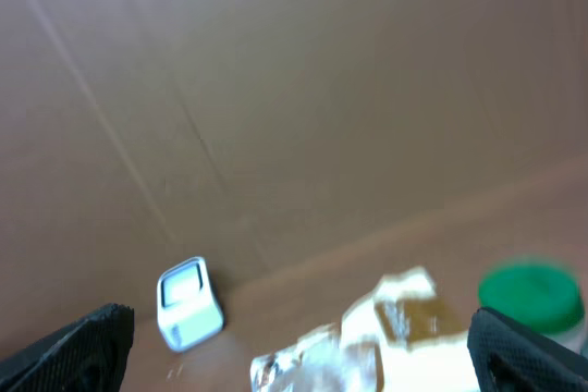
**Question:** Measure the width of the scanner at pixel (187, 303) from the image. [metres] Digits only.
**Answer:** 0.095

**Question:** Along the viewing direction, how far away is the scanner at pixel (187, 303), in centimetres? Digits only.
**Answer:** 54.1

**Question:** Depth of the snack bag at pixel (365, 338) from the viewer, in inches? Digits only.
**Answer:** 12.2

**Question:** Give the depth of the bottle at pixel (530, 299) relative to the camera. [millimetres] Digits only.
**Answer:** 242

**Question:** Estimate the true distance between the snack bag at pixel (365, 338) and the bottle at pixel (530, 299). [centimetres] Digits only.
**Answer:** 13.4

